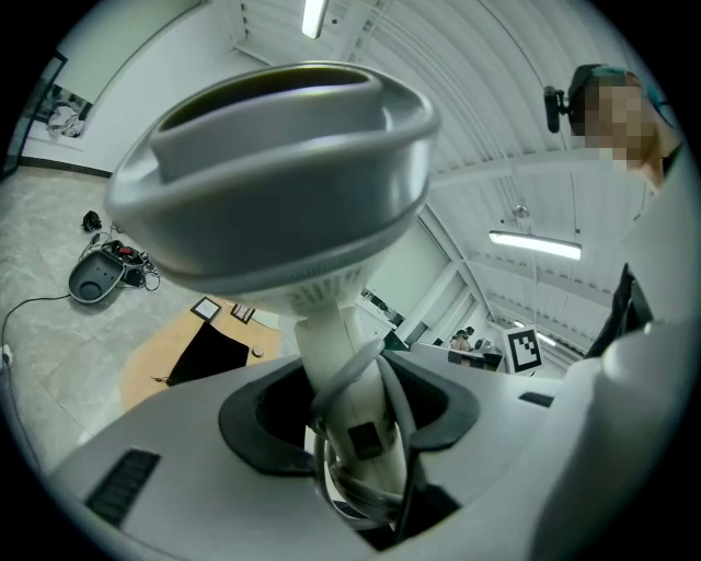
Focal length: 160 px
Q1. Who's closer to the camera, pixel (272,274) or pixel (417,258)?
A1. pixel (272,274)

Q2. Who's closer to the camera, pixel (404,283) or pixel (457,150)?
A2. pixel (457,150)

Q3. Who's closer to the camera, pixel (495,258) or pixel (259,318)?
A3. pixel (259,318)

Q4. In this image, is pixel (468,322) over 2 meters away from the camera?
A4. yes

